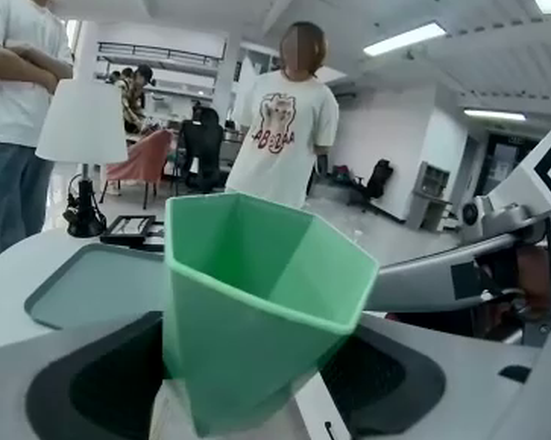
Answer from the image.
At which pixel can you see any tray, and how far away, in m? Not visible? Then just say "skip".
(96, 282), 0.33m
